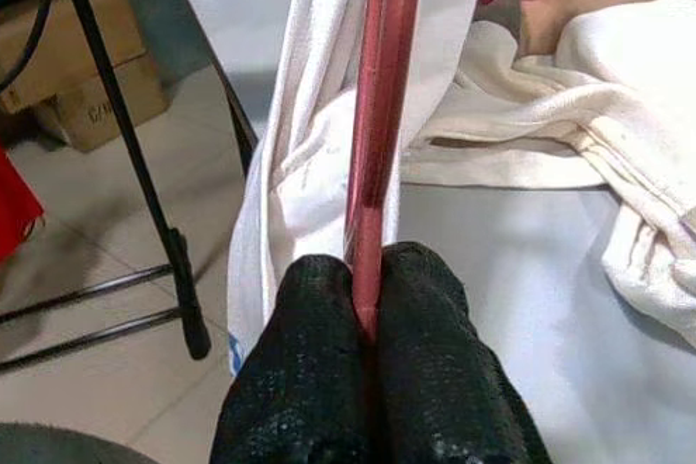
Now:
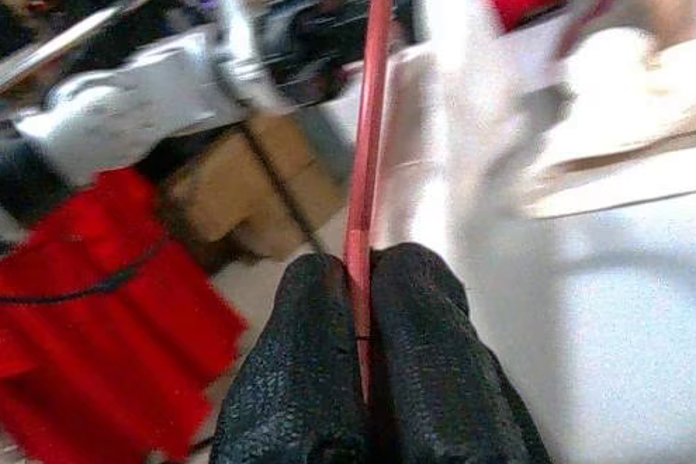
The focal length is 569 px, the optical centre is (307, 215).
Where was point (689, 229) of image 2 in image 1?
[523, 221]
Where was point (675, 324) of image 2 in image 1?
[504, 299]
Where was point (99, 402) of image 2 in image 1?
out of view
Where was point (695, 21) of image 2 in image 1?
[551, 39]
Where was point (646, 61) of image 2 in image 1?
[509, 62]
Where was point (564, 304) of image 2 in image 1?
hidden
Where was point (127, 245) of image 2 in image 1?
out of view
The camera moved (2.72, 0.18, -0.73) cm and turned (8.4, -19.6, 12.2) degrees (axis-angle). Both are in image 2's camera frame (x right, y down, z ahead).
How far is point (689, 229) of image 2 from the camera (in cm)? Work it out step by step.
Same point in image 1: (523, 221)
Lens distortion: small
With the camera's turn undone = (523, 221) rotated by (-8.4, 19.6, -12.2) degrees = (798, 235)
Parallax in x = 798 - 689 = 109 px
Pixels from centre = 798 - 307 = 491 px
Depth = (focal length × move right - pixels from centre × move ahead) / parallax = (569 × 2.72 - 491 × (-0.73)) / 109 = (1547.68 - (-358.43)) / 109 = 1906.11 / 109 = 17.5 cm
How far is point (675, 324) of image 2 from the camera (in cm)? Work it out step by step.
Same point in image 1: (504, 299)
Lens distortion: small
With the camera's turn undone = (504, 299) rotated by (-8.4, 19.6, -12.2) degrees = (802, 336)
Parallax in x = 802 - 675 = 127 px
Pixels from centre = 802 - 307 = 495 px
Depth = (focal length × move right - pixels from centre × move ahead) / parallax = (569 × 2.72 - 495 × (-0.73)) / 127 = (1547.68 - (-361.35)) / 127 = 1909.03 / 127 = 15.0 cm
